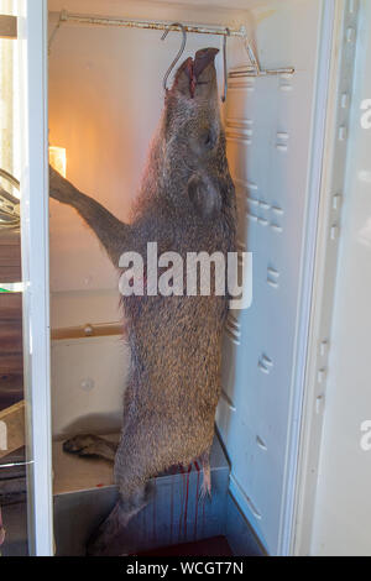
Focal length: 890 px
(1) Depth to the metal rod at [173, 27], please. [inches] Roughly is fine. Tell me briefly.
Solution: The metal rod at [173, 27] is at a depth of 74in.
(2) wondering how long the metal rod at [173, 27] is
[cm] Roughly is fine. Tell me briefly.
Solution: Lengthwise, the metal rod at [173, 27] comes in at around 52cm.
